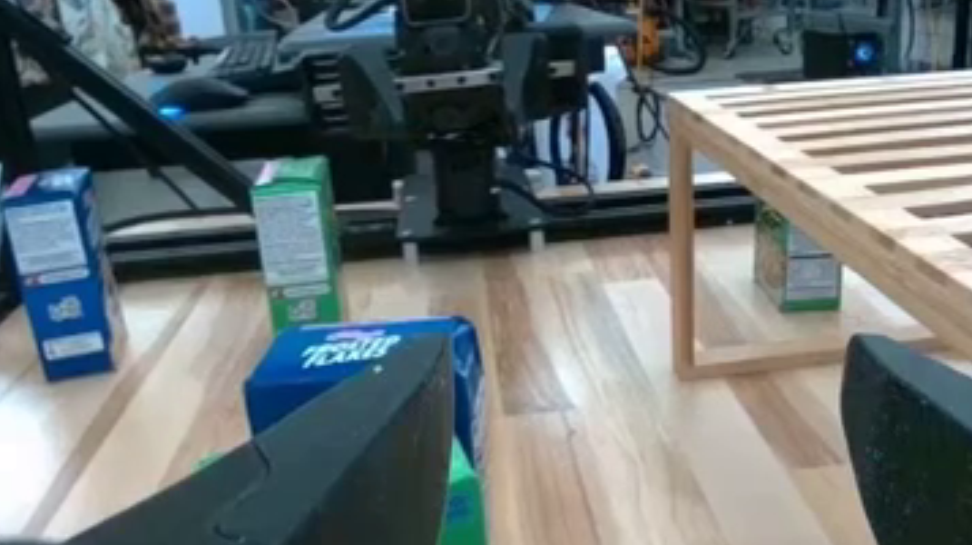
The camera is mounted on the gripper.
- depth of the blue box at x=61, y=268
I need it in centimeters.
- 55.0 centimeters.
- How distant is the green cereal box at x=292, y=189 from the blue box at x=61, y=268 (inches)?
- 6.1 inches.
